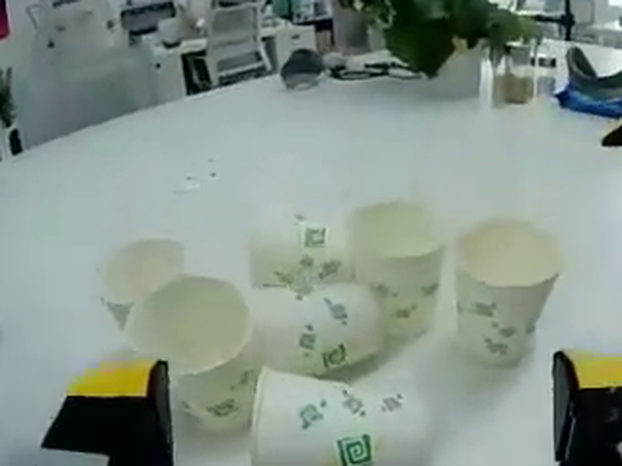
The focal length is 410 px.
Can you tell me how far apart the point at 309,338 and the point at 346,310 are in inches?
1.17

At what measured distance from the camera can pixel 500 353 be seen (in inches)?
9.91

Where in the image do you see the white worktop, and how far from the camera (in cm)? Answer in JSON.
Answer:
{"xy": [116, 209], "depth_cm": 55.2}

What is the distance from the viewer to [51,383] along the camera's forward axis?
286mm

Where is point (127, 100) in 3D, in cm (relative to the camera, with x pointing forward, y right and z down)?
(104.7, -53.0, -35.3)

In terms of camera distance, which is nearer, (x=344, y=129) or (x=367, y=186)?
(x=367, y=186)

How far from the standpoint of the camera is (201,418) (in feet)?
0.75

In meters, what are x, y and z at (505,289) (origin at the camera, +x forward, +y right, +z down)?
(0.215, 0.109, 0.035)

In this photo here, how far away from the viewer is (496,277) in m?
0.25

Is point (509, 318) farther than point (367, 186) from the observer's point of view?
No

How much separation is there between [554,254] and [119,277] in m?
0.29

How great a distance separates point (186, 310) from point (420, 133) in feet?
1.75

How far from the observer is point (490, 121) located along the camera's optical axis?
2.190 feet

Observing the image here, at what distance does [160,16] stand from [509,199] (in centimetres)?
513.0

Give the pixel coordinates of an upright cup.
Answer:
(505,283)

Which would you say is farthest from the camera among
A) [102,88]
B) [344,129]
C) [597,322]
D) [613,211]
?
[102,88]

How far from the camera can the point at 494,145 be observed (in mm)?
582

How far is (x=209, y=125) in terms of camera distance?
2.774 ft

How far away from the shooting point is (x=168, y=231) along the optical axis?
0.48 m

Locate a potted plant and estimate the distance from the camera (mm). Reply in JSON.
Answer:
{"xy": [437, 14], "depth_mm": 675}
